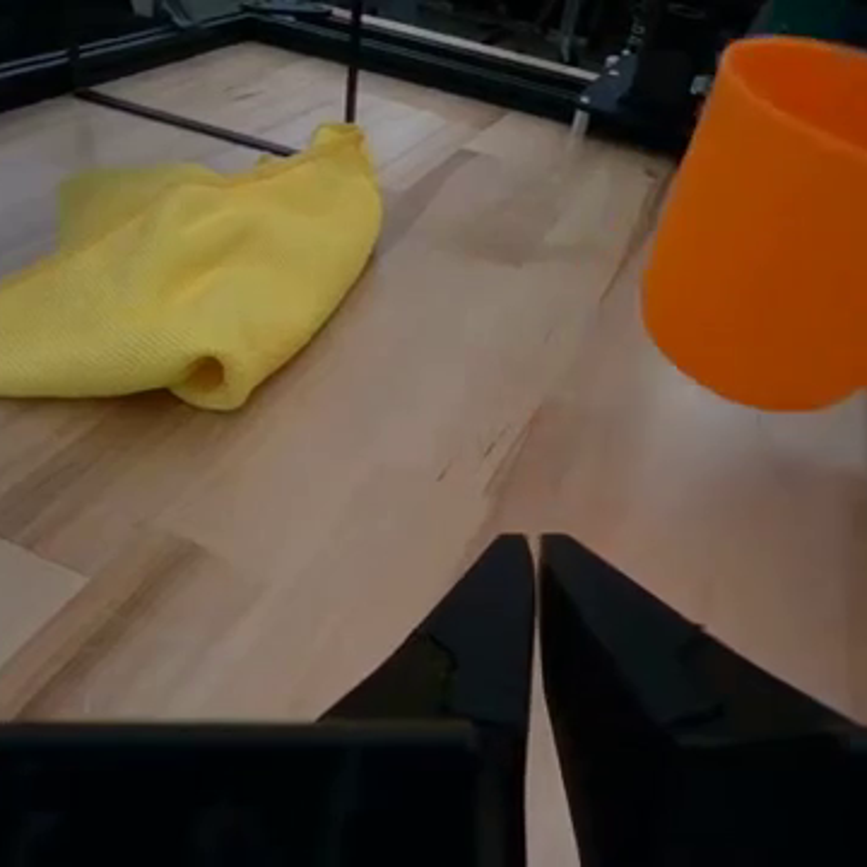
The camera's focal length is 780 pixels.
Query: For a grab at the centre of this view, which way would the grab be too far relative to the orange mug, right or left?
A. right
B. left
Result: B
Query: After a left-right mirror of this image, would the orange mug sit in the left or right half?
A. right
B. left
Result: B
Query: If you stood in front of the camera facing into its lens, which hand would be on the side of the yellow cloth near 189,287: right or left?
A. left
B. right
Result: B
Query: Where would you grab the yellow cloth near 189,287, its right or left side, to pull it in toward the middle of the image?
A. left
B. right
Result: B
